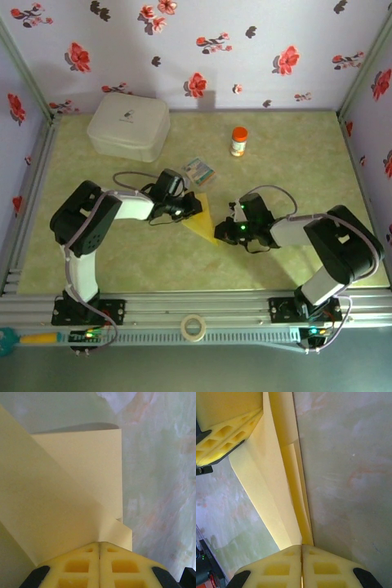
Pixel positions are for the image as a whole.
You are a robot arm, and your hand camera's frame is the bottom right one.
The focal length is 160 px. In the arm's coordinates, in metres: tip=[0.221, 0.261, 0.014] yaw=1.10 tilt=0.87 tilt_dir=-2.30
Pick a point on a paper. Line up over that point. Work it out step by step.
Paper: at (275, 490)
Where the gripper would land: (307, 549)
Offset right in the image ≈ -0.025 m
Offset up in the image ≈ 0.033 m
Image right, in the arm's axes = (cos(yaw), sin(yaw)) = (cos(1.10), sin(1.10)) = (0.454, 0.891)
Image up, in the arm's axes = (-sin(yaw), cos(yaw)) = (-0.891, 0.454)
Move = offset right × image right + offset up × image up = -0.025 × (0.454, 0.891) + 0.033 × (-0.891, 0.454) = (-0.041, -0.007) m
New position = tip + move = (0.221, 0.261) + (-0.041, -0.007) = (0.180, 0.254) m
Distance to move = √((-0.041)² + (-0.007)²) = 0.042 m
Lined up before moving (within 0.02 m)? 0.042 ≥ 0.02, so no
